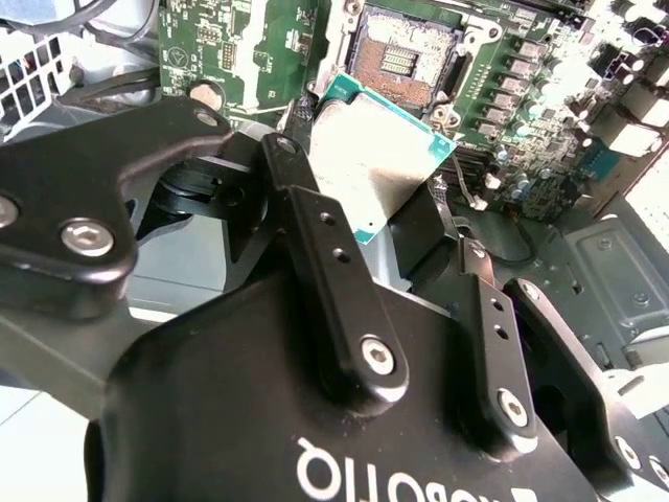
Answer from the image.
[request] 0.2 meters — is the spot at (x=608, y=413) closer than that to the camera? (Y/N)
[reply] Y
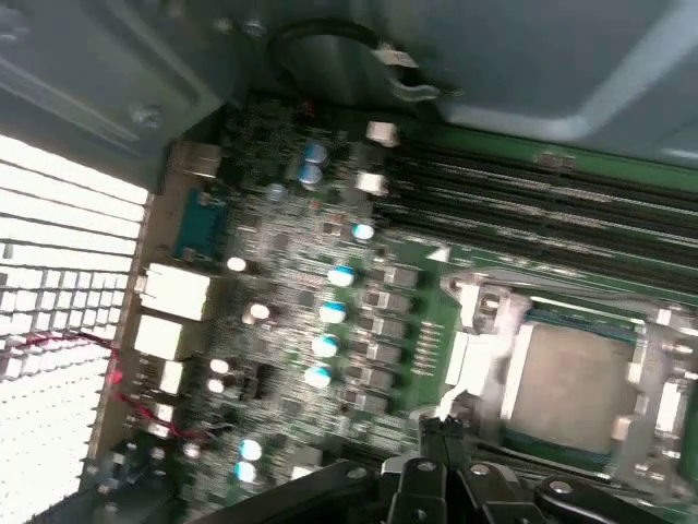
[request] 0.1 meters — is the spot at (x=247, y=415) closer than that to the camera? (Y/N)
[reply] N
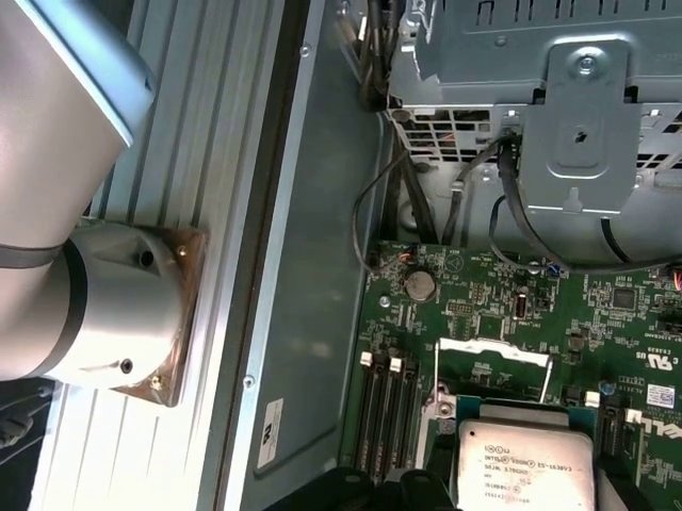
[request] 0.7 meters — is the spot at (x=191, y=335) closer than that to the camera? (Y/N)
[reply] Y
